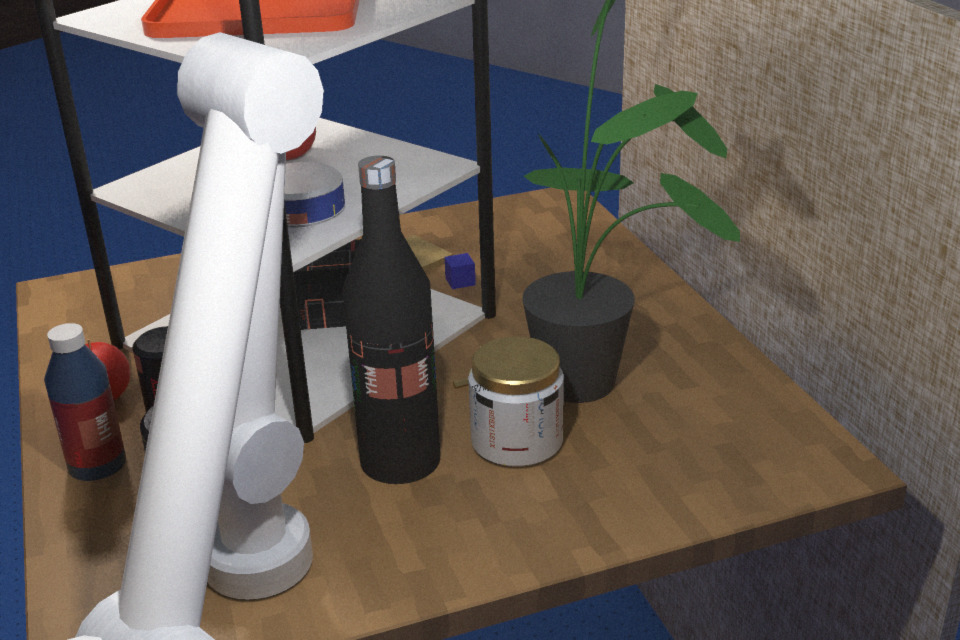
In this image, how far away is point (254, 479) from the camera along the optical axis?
2.923ft

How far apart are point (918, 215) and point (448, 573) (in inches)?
21.09

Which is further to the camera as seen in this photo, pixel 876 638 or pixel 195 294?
pixel 876 638

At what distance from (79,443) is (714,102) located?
80.5 centimetres

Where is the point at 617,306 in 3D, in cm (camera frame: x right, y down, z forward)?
(13.4, -1.3, 113.9)

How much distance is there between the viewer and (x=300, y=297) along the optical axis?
1280 millimetres

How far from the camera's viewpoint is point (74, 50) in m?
4.587

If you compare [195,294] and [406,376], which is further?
[406,376]

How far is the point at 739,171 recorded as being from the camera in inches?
53.38

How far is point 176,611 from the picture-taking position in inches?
29.10

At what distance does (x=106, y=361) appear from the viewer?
1167 millimetres

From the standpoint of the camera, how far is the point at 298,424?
1.119m

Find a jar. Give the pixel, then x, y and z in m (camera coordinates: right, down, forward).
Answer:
(516, 401), at (0.033, 0.073, 1.044)

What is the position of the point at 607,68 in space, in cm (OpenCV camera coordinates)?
(43.3, -85.4, 396.3)

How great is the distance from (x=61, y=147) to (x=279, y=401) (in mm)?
2830

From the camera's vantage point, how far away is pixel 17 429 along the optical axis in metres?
2.370

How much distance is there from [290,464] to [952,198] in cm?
61.3

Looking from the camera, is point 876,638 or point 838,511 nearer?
point 838,511

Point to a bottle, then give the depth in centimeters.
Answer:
(82, 406), 104.8 centimeters
